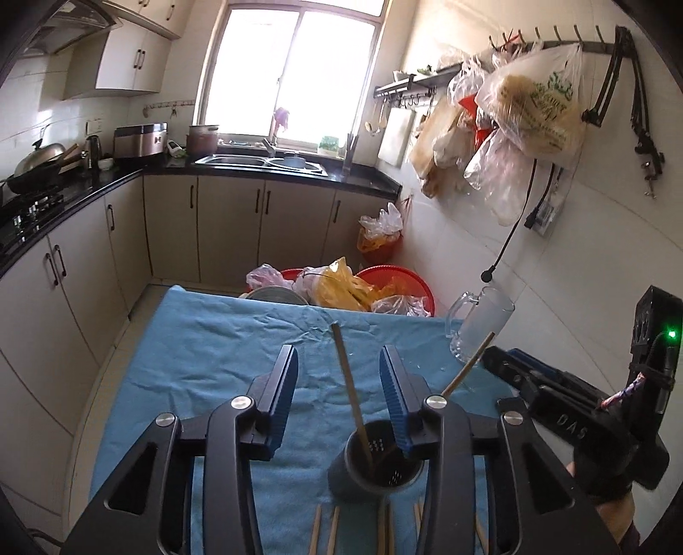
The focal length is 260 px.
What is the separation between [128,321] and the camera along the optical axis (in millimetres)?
1126

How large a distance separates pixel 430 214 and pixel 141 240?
155.2 centimetres

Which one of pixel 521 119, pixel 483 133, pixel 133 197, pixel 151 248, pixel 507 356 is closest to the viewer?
pixel 507 356

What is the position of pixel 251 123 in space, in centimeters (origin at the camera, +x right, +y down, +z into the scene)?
(-63.8, -116.3, 155.8)

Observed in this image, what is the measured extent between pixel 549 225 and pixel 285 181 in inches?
45.62

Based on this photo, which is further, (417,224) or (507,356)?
(417,224)

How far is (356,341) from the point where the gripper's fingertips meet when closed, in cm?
36.2

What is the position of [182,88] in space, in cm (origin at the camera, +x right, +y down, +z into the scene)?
(-109.3, -136.5, 118.7)

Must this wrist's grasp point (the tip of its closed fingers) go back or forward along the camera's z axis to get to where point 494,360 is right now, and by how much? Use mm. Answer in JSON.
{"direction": "forward", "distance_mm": 33}

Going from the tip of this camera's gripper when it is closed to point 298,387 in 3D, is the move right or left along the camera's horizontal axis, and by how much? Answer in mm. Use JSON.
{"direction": "left", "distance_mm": 62}

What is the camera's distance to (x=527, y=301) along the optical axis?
1.790ft

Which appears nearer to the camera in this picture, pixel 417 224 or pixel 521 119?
pixel 521 119

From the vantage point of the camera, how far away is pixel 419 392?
88 millimetres

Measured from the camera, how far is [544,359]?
18.41 inches

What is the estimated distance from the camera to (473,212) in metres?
0.781

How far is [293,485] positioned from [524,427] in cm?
29.0

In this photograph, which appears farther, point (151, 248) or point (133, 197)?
point (151, 248)

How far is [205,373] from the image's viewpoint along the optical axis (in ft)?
1.116

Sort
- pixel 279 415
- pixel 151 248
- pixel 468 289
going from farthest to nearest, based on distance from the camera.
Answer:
pixel 151 248, pixel 468 289, pixel 279 415

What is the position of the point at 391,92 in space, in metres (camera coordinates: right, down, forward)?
(0.299, -1.103, 1.193)

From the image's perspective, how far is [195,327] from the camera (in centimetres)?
40.6

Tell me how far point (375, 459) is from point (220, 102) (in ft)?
6.921

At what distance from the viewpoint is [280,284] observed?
866 millimetres

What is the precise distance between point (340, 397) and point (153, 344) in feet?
1.040

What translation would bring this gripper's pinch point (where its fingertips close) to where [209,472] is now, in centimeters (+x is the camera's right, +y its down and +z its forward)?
(-3.4, 1.5, -8.1)

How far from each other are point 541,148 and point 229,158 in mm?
1556

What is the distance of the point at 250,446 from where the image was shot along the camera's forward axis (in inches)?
2.65
